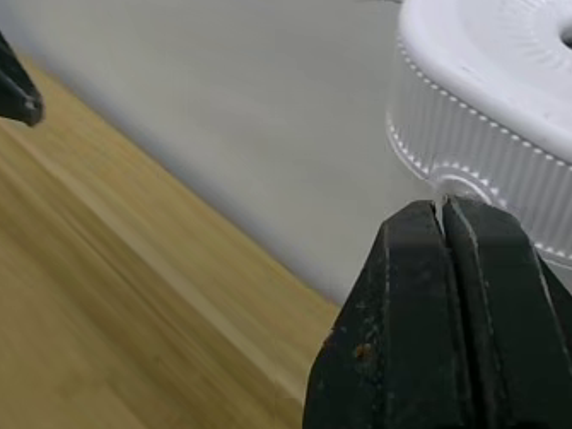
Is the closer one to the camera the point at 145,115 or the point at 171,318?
the point at 171,318

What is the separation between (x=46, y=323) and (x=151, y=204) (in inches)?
3.90

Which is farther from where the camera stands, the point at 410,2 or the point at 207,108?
the point at 207,108

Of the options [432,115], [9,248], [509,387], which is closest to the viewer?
[509,387]

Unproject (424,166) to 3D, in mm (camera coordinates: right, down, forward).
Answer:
(24, -8, 116)

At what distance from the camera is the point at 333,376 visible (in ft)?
0.217

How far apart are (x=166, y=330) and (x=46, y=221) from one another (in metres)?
0.118

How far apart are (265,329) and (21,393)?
120 mm

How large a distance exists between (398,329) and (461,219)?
0.024m

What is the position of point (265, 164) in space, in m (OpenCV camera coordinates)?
(-0.010, -0.028, 0.376)

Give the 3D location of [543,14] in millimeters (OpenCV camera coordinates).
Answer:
(47, -36, 114)

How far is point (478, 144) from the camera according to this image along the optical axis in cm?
10.3

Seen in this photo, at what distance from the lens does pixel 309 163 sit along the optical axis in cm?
33.7

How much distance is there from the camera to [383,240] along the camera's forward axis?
0.082m

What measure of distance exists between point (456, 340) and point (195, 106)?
13.92 inches

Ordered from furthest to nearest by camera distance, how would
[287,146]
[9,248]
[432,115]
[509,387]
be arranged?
[9,248]
[287,146]
[432,115]
[509,387]

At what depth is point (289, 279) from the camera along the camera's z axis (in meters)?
0.396

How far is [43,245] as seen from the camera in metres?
0.421

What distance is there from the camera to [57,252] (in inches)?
16.43

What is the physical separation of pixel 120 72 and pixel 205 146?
91mm

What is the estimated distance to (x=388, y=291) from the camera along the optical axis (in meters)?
0.072

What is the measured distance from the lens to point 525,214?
10.4cm

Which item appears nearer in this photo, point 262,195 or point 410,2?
point 410,2
